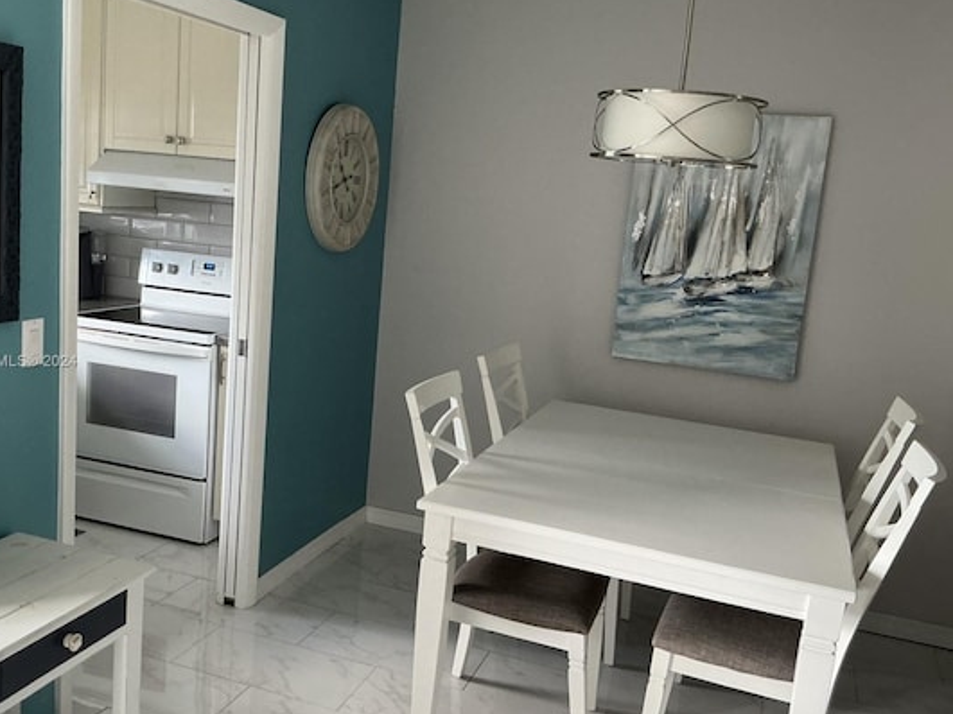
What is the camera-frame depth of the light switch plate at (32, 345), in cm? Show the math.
Opposite edges: (32, 318), (32, 366)
Actual size across the view ≈ 11.1 cm
Apparent size = 366 - 318 = 48 px
Focal length ≈ 990 px
Distance from the camera = focal length * actual size / apparent size = 990 * 11.1 / 48 = 228.9 cm
